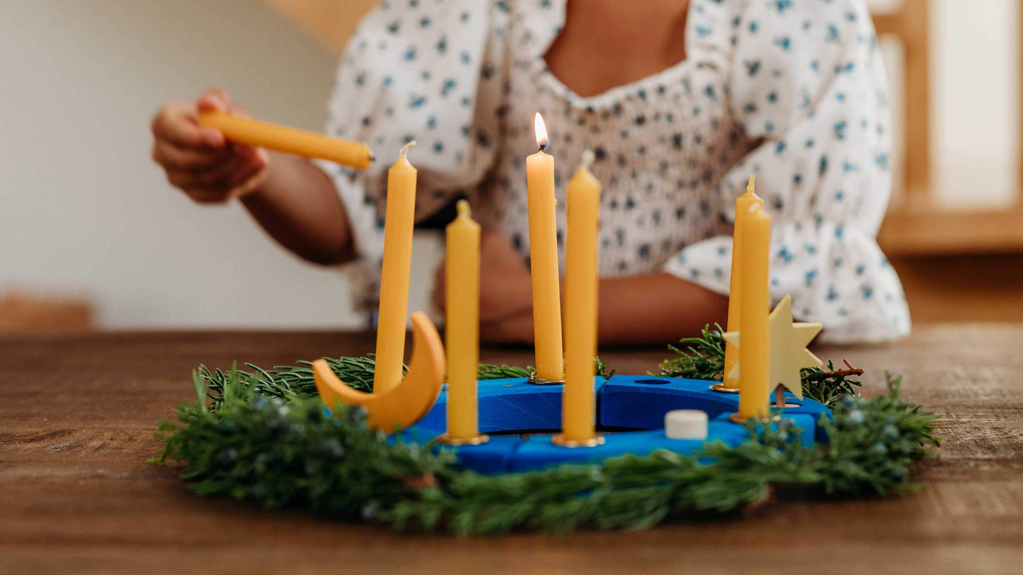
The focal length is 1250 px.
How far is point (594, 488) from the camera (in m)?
0.51
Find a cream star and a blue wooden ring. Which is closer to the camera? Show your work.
Cream star: at (785, 348), depth ≈ 59.7 cm
Blue wooden ring: at (613, 415), depth ≈ 69.7 cm
Depths: 59.7 < 69.7
Closer: cream star
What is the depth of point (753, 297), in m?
0.57
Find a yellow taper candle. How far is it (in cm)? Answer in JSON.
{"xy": [581, 306], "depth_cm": 54.1}
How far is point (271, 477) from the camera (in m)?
0.54
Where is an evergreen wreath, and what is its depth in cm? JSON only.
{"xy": [612, 491], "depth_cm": 50.8}
